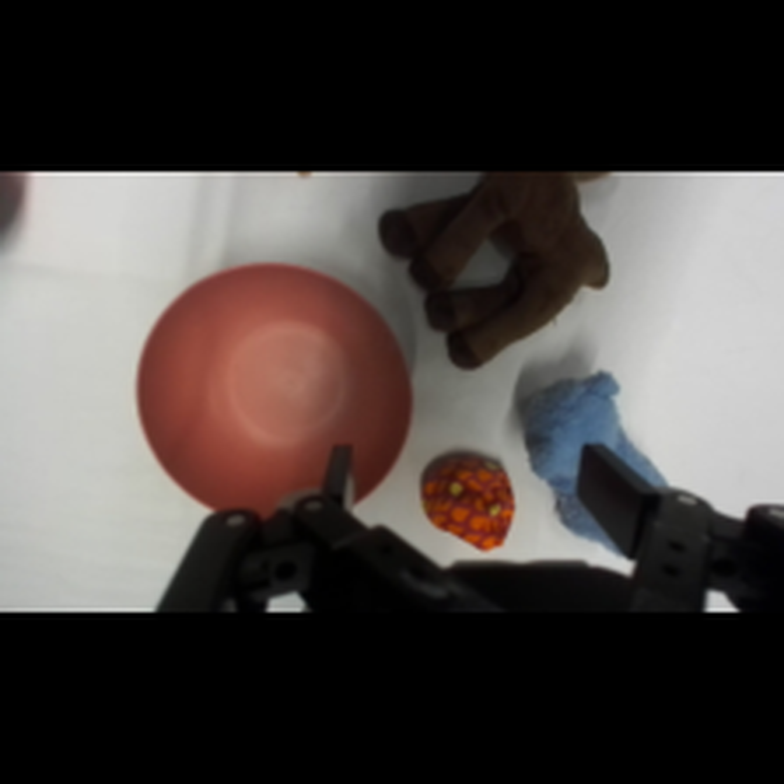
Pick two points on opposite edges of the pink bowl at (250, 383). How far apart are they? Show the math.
Actual size: about 17.4 cm
Opposite edges: (140, 408), (402, 366)
Size in the image = sqrt((402 - 140)^2 + (408 - 366)^2) = 265 px
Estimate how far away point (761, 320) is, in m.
0.337
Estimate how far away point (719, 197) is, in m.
0.313
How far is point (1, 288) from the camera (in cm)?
30.9
